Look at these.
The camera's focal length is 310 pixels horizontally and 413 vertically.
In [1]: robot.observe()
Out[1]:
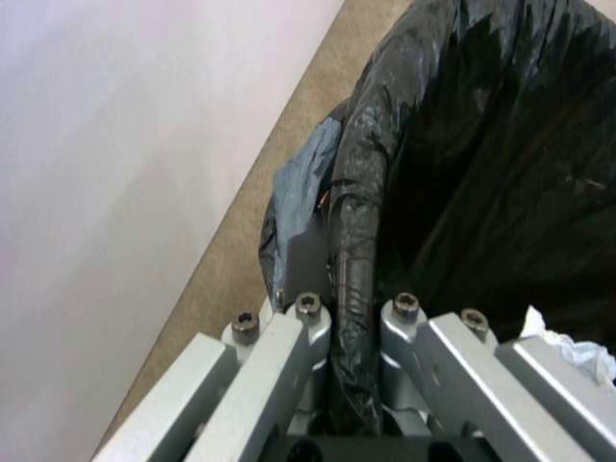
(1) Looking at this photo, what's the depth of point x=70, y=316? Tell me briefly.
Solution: Estimated at 280 millimeters.
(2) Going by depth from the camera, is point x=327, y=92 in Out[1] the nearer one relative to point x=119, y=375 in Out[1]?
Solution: no
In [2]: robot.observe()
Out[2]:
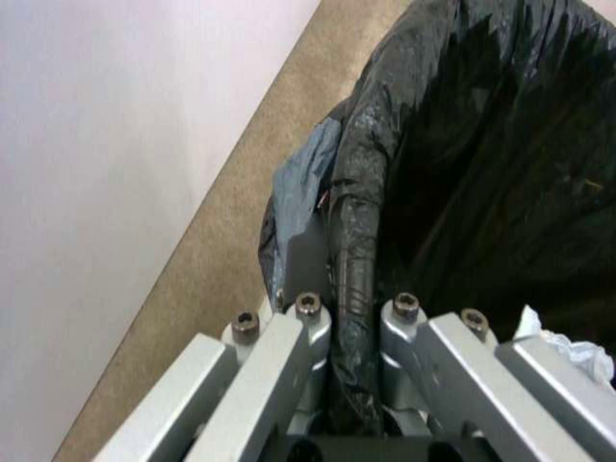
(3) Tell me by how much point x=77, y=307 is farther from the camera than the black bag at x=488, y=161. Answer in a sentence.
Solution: I'd say 131 millimeters.
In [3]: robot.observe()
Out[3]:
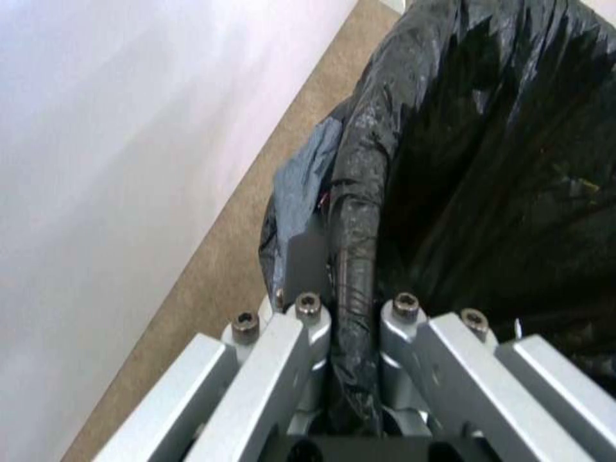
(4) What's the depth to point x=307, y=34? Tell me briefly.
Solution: Around 651 millimeters.
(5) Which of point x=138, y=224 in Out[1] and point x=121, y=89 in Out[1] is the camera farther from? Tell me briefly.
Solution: point x=138, y=224 in Out[1]
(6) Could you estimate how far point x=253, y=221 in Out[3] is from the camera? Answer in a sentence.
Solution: Point x=253, y=221 in Out[3] sits about 563 millimeters away.
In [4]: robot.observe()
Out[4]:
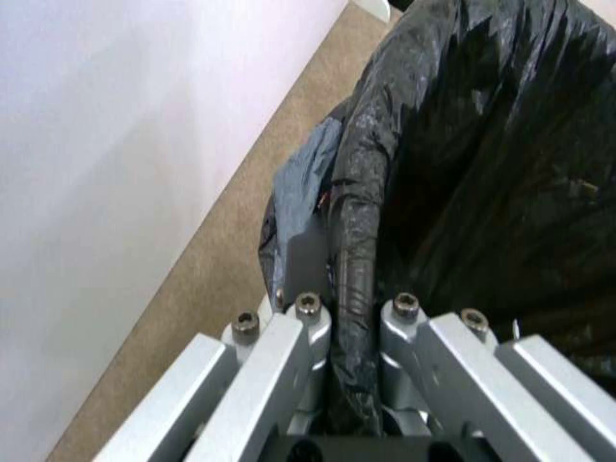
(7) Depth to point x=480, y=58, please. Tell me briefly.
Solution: Depth: 152 millimeters.
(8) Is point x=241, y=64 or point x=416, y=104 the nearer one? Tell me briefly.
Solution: Point x=416, y=104, it seems.
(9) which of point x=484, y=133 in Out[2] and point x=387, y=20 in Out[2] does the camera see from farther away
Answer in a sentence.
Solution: Point x=387, y=20 in Out[2] lies farther out.
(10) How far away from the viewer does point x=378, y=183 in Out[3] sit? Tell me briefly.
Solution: 116 millimeters, roughly.
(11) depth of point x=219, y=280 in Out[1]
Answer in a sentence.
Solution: It's roughly 500 millimeters from the lens.
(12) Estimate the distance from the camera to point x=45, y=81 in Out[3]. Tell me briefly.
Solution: Looks like 187 millimeters.
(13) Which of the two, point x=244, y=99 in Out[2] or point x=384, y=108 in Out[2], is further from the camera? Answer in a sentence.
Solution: Point x=244, y=99 in Out[2] is the farther one.
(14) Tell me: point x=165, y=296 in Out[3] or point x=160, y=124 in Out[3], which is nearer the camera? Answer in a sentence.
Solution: It looks like point x=160, y=124 in Out[3] is nearer.
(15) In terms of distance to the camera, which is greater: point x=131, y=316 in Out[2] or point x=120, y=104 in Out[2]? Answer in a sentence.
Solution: I'd go with point x=131, y=316 in Out[2].
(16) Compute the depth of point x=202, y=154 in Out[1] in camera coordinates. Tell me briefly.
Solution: Looks like 419 millimeters.
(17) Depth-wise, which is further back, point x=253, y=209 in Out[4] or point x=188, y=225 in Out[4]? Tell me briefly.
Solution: point x=253, y=209 in Out[4]
